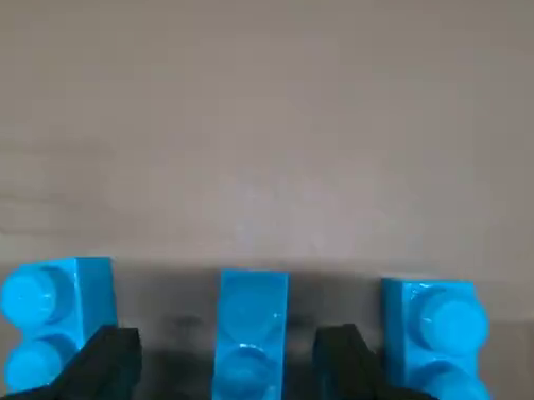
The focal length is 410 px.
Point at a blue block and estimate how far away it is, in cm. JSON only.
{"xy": [254, 296], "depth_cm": 17.5}
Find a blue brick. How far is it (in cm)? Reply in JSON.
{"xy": [57, 301], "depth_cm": 17.9}
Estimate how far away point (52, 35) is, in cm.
25.1
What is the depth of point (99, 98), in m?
0.244
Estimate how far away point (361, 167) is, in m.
0.227
